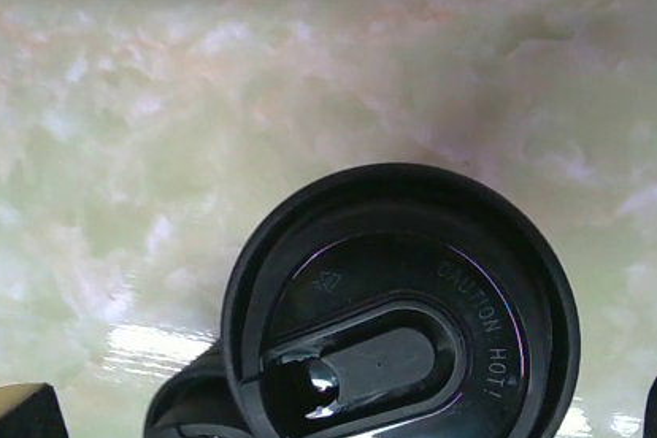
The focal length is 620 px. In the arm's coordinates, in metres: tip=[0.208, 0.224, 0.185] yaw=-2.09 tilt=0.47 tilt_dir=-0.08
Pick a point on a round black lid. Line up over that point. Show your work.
Round black lid: at (402, 330)
Where the gripper would land: (397, 323)
Offset right in the picture ≈ 0.001 m
Offset up in the picture ≈ -0.002 m
Picture right, in the arm's axes = (cos(yaw), sin(yaw)) = (cos(-2.09), sin(-2.09)) = (-0.496, -0.868)
Picture up, in the arm's axes = (-sin(yaw), cos(yaw)) = (0.868, -0.496)
Move = offset right × picture right + offset up × picture up = 0.001 × (-0.496, -0.868) + (-0.002) × (0.868, -0.496) = (-0.002, 0.000) m
New position = tip + move = (0.208, 0.224) + (-0.002, 0.000) = (0.206, 0.224) m
Length of the move = √((-0.002)² + 0.000²) = 0.002 m
Already lined up (within 0.02 m)? 0.002 < 0.02, so yes
